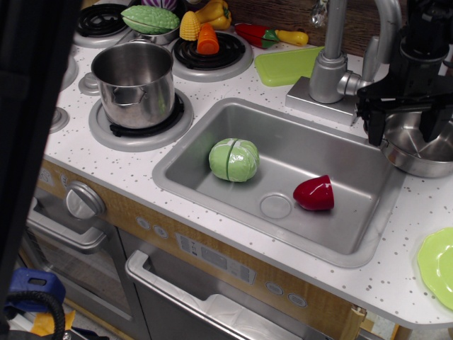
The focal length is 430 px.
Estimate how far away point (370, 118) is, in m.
0.421
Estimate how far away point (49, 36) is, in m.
0.137
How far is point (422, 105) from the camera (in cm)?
41.8
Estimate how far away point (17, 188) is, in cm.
15.7
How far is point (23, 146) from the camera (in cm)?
15.0
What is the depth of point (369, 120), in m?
0.426
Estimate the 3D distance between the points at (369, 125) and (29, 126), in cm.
34.9
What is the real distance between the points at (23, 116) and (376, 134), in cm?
36.4
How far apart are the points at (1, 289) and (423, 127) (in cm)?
41.7
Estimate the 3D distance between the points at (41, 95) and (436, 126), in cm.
39.1
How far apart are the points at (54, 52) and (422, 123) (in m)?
0.409
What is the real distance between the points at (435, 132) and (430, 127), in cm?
0.8
